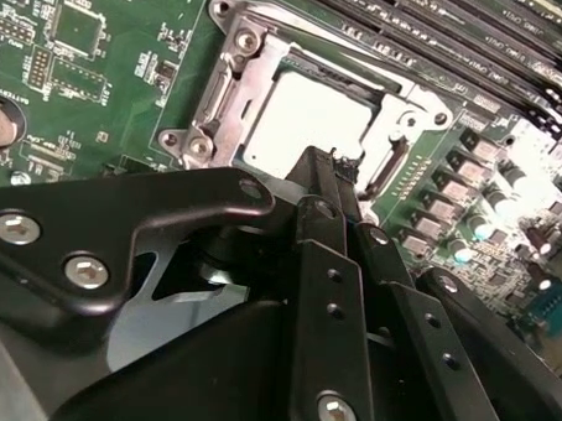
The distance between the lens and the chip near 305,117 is 18.7 cm.
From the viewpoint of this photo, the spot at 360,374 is 7.2 cm away.
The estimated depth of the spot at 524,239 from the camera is 22.7 cm.
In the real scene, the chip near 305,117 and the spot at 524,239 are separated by 12.2 cm, point to point.
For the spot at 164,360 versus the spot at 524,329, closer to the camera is the spot at 164,360.
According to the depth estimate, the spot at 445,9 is 17.1 cm from the camera.
